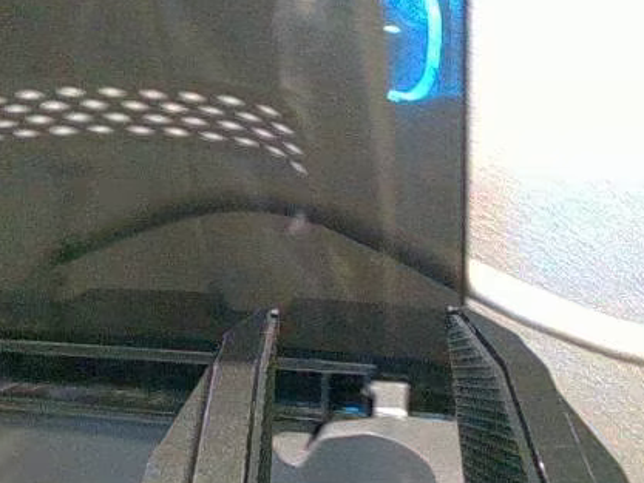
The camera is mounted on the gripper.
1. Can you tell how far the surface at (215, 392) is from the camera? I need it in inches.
3.3
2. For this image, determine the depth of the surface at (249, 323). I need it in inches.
4.0
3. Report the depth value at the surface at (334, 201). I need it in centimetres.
27.5
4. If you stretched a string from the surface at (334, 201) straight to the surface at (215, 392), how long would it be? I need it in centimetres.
19.6
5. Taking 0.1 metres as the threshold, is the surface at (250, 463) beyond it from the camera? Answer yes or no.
No.
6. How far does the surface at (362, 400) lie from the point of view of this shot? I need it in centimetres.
25.5
